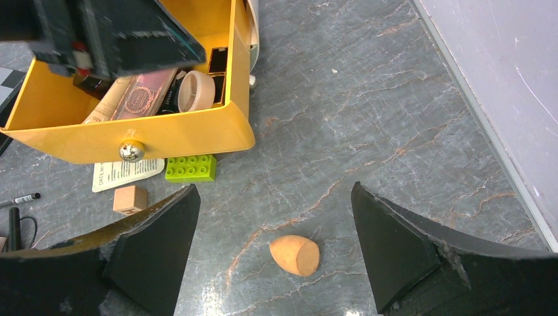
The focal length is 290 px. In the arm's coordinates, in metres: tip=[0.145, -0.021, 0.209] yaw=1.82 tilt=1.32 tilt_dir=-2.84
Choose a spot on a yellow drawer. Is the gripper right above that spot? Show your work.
Yellow drawer: pixel (52, 106)
Where the gripper would land: (305, 240)
Error right in the picture ~ -0.255 m
Error up in the picture ~ 0.128 m
Picture right, in the arm's axes = (cos(yaw), sin(yaw)) = (cos(1.82), sin(1.82)) = (-0.247, 0.969)
Picture up, in the arm's axes = (-sin(yaw), cos(yaw)) = (-0.969, -0.247)
Move = error right * picture right + error up * picture up = -0.255 * (-0.247, 0.969) + 0.128 * (-0.969, -0.247) = (-0.061, -0.279) m
Goal = tip + move = (0.145, -0.021) + (-0.061, -0.279) = (0.084, -0.300) m
Distance to move = sqrt((-0.061)**2 + (-0.279)**2) = 0.286 m
Lined up (within 0.02 m)? 0.286 >= 0.02, so no
